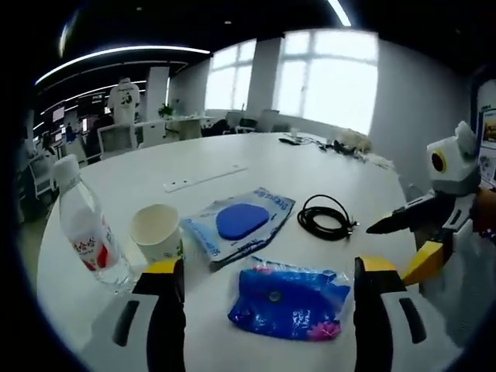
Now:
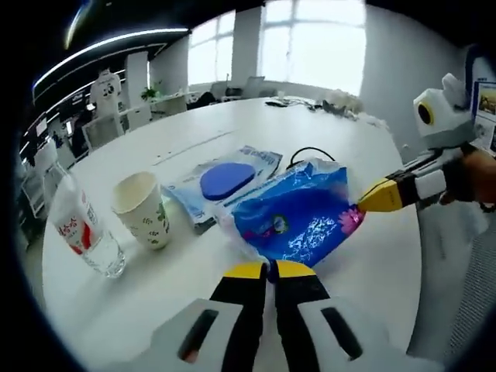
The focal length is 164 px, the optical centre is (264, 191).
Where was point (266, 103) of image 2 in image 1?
[280, 139]
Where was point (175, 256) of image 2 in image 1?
[189, 289]
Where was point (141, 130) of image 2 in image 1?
[156, 149]
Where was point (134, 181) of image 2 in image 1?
[156, 215]
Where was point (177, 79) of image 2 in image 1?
[195, 101]
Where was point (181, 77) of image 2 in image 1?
[199, 99]
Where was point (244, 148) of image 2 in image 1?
[259, 190]
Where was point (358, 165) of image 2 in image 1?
[364, 210]
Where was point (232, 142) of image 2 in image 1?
[246, 180]
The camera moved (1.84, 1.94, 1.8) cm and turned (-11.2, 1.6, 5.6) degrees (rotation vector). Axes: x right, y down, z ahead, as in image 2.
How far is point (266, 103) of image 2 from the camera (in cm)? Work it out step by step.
In image 1: (280, 139)
Lens distortion: too large to triangulate
Depth by eye ≈ 102.6 cm
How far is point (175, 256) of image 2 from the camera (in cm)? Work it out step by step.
In image 1: (189, 289)
Lens distortion: too large to triangulate
Depth by eye ≈ 16.8 cm
